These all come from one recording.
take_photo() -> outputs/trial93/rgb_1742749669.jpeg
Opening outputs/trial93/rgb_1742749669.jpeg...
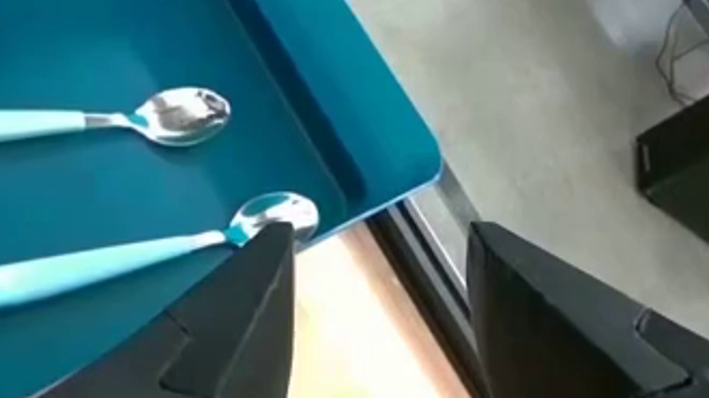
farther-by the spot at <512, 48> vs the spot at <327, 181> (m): 1.847
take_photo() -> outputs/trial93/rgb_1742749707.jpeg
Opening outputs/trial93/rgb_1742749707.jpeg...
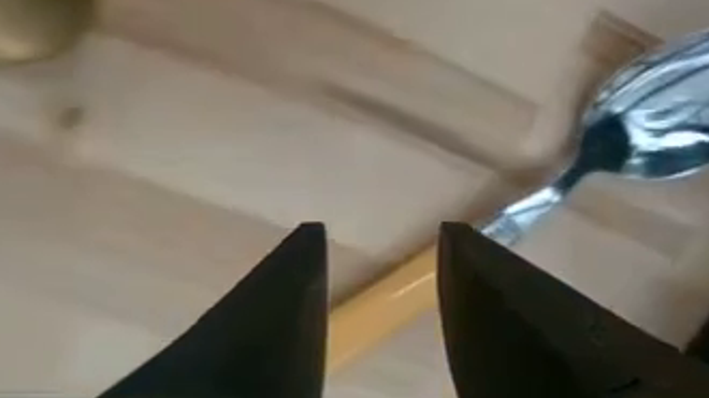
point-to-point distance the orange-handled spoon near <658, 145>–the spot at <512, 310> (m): 0.124
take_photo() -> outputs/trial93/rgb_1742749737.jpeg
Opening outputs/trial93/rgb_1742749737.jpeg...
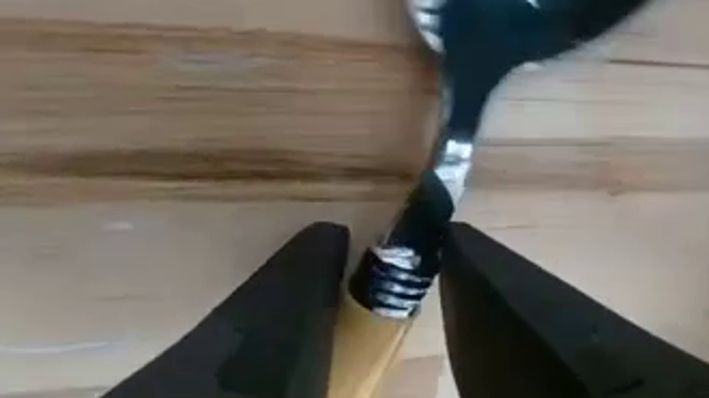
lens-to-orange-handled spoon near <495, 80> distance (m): 0.085
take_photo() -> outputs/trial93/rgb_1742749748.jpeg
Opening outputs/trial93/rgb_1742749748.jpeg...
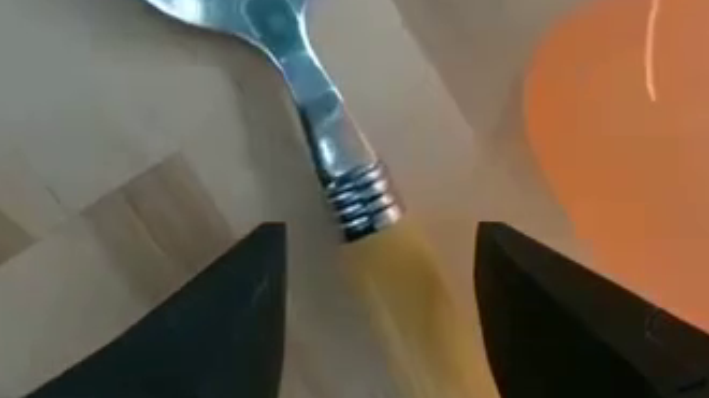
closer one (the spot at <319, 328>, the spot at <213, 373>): spot at <213, 373>
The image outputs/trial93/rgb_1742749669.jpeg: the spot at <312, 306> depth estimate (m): 0.335
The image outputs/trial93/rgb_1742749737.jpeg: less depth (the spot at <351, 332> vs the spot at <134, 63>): spot at <134, 63>
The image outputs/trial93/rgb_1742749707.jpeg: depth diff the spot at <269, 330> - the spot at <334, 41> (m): -0.094
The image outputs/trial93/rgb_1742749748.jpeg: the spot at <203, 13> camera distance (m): 0.107
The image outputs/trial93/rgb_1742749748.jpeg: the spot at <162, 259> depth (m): 0.112
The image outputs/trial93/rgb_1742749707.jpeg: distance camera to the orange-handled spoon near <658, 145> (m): 0.184
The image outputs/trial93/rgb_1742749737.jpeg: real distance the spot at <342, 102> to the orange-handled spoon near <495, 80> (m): 0.019
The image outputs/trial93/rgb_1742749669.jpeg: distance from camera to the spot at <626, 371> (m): 0.067
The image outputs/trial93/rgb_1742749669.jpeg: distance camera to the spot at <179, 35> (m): 0.353
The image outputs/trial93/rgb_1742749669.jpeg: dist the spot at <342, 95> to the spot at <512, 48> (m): 1.971
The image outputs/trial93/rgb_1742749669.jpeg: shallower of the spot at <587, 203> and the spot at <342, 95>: spot at <342, 95>
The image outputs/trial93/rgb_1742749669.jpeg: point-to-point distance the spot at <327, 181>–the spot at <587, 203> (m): 1.837
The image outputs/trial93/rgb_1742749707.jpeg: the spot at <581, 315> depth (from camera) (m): 0.078
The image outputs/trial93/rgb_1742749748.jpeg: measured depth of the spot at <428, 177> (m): 0.122
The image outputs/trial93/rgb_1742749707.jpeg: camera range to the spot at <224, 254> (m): 0.189
